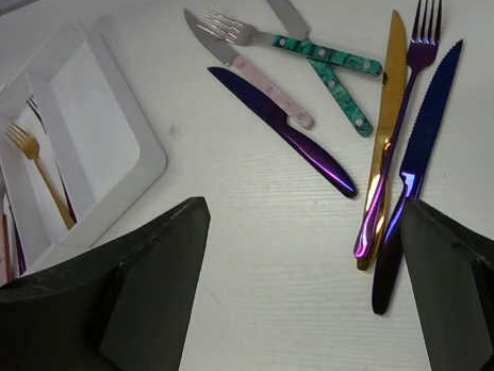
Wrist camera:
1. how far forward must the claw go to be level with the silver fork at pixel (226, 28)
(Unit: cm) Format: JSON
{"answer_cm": 30.2}
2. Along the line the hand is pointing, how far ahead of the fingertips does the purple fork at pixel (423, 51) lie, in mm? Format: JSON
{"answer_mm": 195}
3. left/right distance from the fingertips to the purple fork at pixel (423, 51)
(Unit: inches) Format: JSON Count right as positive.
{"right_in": 3.7}
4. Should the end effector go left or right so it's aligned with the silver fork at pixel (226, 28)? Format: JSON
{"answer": "left"}
